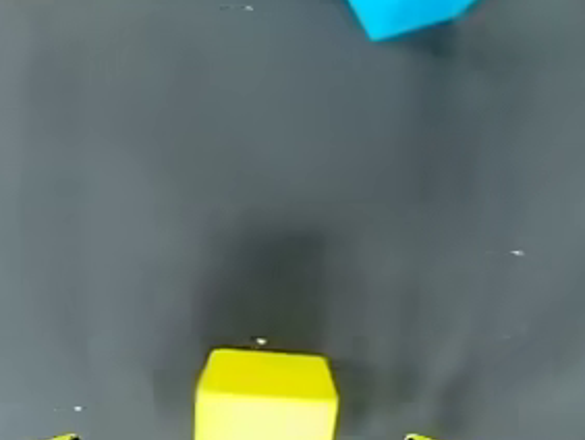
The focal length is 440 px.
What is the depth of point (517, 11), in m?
0.097
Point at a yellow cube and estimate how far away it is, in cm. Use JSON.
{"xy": [266, 405], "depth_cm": 8.9}
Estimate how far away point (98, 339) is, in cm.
12.1
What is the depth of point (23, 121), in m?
0.112
